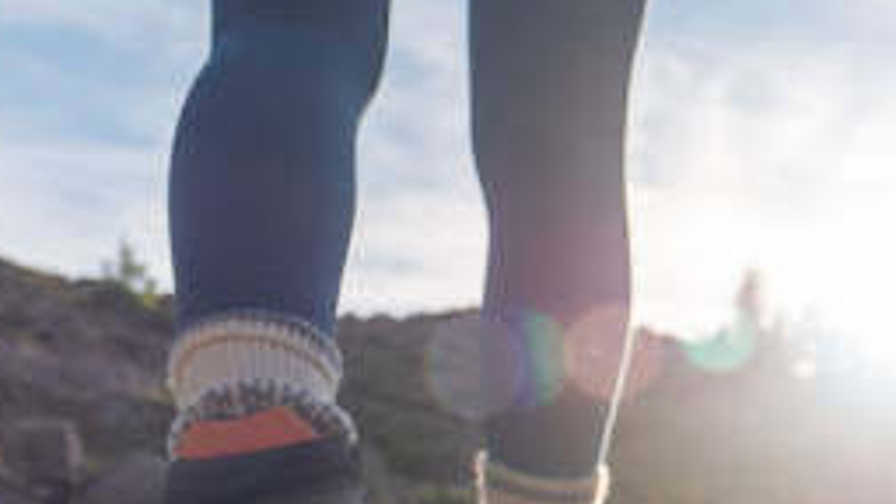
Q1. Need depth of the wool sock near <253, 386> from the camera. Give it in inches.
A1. 22.8 inches

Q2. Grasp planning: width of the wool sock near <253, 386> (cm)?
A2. 7.4 centimeters

